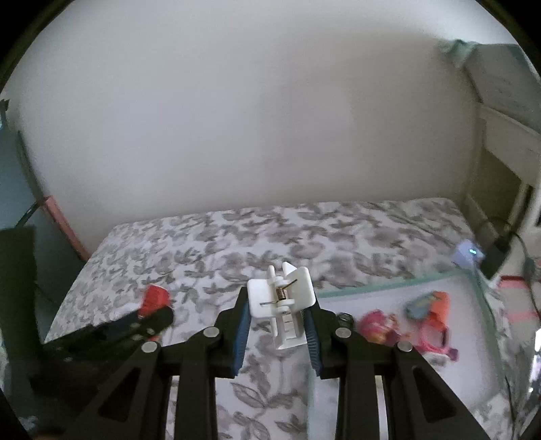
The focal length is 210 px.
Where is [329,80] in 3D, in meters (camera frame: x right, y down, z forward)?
(0.120, -0.346, 0.348)

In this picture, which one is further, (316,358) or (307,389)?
(307,389)

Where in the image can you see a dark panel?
(13,210)

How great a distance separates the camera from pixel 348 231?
0.42m

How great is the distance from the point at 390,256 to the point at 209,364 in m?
0.36

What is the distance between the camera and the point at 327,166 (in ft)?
1.60

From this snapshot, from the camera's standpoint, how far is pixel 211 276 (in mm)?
414

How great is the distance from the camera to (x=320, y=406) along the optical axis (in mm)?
200

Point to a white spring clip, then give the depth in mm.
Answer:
[282,304], 106 mm

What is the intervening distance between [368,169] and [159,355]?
54.0cm

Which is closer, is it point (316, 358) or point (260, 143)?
point (316, 358)

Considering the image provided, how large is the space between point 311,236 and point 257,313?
0.34m

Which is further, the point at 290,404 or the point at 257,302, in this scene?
the point at 290,404

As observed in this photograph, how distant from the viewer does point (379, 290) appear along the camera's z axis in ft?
0.94

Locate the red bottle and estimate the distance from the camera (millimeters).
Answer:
[155,298], 156 millimeters

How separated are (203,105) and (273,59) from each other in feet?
0.69

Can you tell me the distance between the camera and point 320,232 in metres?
0.44

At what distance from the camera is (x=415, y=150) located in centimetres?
39.8

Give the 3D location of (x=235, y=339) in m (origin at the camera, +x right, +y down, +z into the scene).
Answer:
(-0.016, 0.042, 0.078)

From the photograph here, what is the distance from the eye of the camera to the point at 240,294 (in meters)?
0.11
